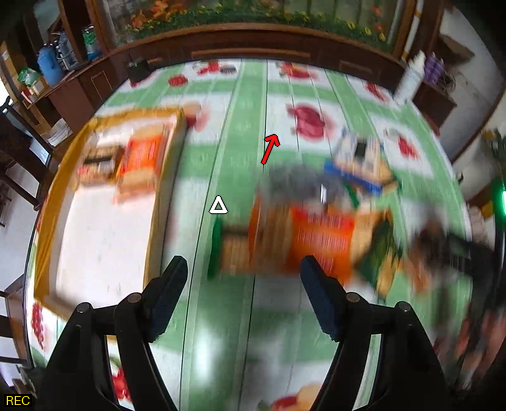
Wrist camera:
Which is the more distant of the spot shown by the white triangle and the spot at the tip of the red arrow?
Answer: The farther one is the spot at the tip of the red arrow.
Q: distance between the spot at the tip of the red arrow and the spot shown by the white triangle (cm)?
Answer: Straight line: 12.6 cm.
